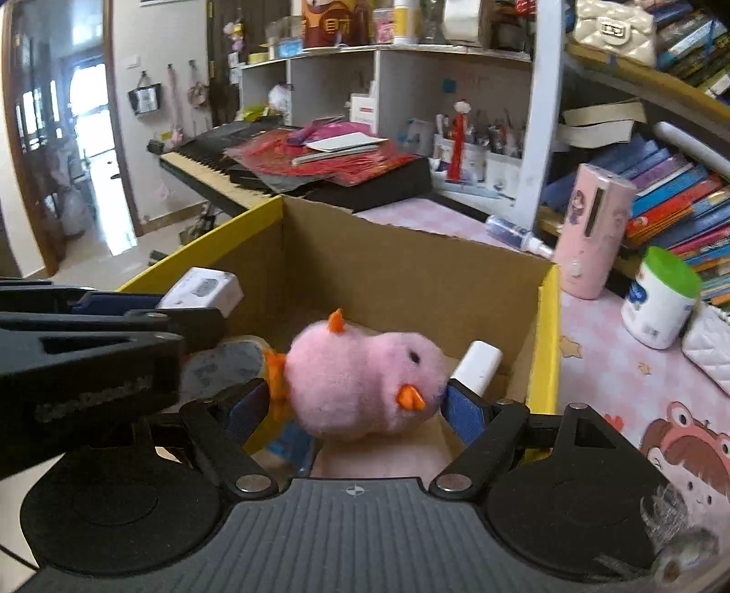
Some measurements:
If I'm looking through this camera, how far away is the spot at pixel <121, 374>?
6.2 centimetres.
From where this photo was taken, how far away is the spot at pixel <504, 38>?
42.1 centimetres.
Looking at this photo, what's the depth of the spot at pixel <477, 191>?
65.2 centimetres.
Could you tell me how far apart the spot at pixel <278, 36> and the spot at pixel <305, 99> really are?
26.9 centimetres.
How far does the camera sit from the spot at pixel <278, 36>?
85.9 centimetres.
distance from camera to the spot at pixel <305, 99>?
95.4 centimetres.
I'd like to know the distance between the spot at pixel <425, 218> and the spot at pixel <504, 38>.
38.1 centimetres.
